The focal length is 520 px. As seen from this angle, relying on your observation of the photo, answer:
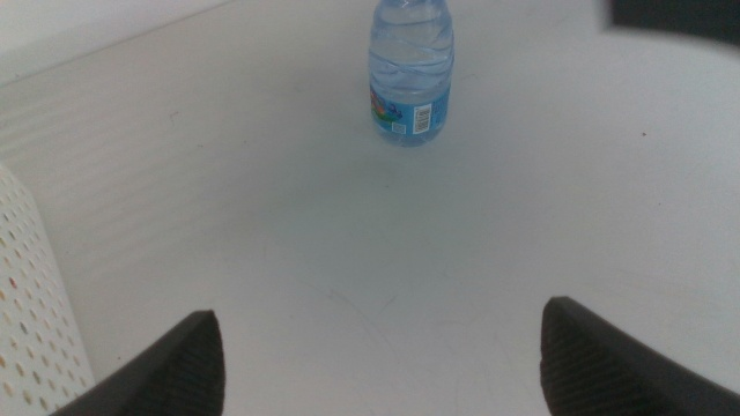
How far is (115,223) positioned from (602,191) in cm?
39.7

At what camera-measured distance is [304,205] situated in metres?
0.432

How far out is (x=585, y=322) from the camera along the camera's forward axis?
102 millimetres

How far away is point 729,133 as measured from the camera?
1.445ft

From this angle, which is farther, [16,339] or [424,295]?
[424,295]

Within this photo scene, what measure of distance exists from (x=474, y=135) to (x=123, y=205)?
12.03 inches

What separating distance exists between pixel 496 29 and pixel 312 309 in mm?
333

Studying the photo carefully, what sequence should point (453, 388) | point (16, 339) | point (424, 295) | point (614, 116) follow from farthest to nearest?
point (614, 116)
point (424, 295)
point (453, 388)
point (16, 339)

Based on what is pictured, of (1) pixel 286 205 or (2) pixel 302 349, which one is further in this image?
(1) pixel 286 205

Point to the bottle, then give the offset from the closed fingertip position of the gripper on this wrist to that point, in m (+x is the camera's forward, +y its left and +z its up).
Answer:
(412,69), offset (0.254, -0.026, 0.129)

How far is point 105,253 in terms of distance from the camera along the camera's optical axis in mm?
419

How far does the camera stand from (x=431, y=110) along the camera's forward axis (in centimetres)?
41.3

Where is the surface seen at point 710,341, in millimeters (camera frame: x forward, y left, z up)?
(355, -230, -91)

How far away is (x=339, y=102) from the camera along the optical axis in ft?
1.603

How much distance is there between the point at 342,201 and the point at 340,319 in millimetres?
101

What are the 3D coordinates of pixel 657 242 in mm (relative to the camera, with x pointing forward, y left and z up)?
(395, -215, -26)

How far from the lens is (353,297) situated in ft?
1.272

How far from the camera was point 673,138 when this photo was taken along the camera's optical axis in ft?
1.451
